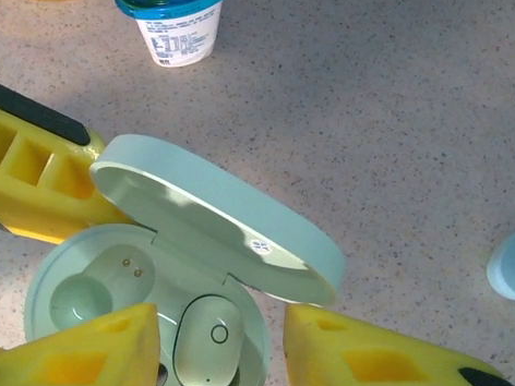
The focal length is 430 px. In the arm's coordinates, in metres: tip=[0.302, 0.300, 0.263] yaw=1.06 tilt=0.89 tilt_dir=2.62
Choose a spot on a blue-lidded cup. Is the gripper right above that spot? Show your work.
Blue-lidded cup: pixel (175, 4)
Going straight down, the gripper lands at: (220, 327)
Offset right in the image ~ -0.030 m
Offset up in the image ~ 0.240 m
Image right, in the arm's axes = (cos(yaw), sin(yaw)) = (cos(1.06), sin(1.06)) = (0.489, 0.872)
Image up, in the arm's axes = (-sin(yaw), cos(yaw)) = (-0.872, 0.489)
Move = offset right * image right + offset up * image up = -0.030 * (0.489, 0.872) + 0.240 * (-0.872, 0.489) = (-0.224, 0.091) m
Goal = tip + move = (0.302, 0.300) + (-0.224, 0.091) = (0.078, 0.391) m
Distance to move = sqrt((-0.224)**2 + 0.091**2) = 0.242 m
Lined up (within 0.02 m)? 0.242 >= 0.02, so no
